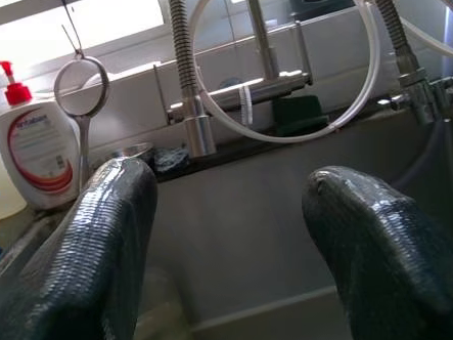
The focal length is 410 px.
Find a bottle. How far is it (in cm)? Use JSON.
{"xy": [36, 138], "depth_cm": 50.2}
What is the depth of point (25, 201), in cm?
54.2
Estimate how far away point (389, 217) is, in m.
0.07
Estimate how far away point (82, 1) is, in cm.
55.1
